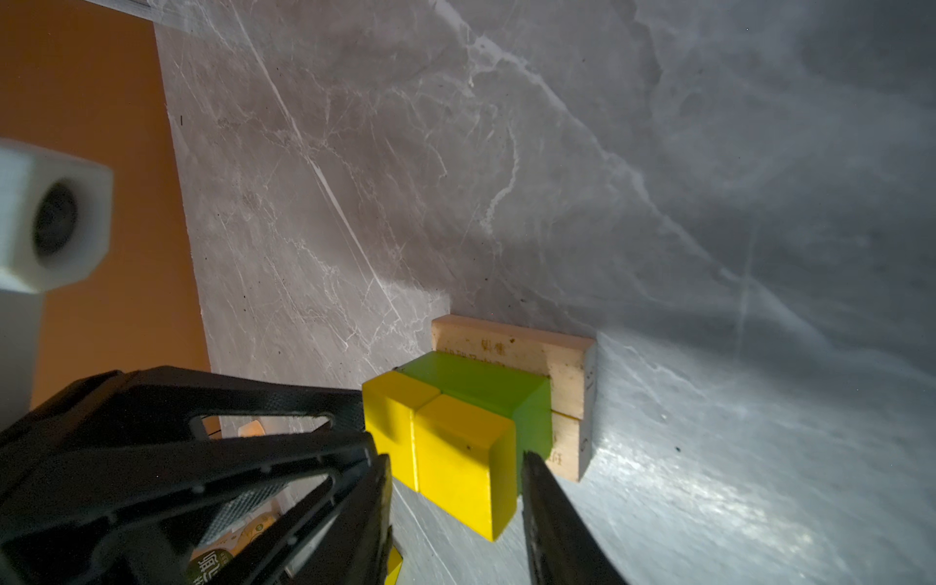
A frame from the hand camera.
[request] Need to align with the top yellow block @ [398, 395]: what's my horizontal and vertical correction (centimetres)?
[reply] 2.0 left, 0.0 up
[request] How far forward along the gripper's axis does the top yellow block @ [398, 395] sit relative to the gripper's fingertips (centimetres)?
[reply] 2.8
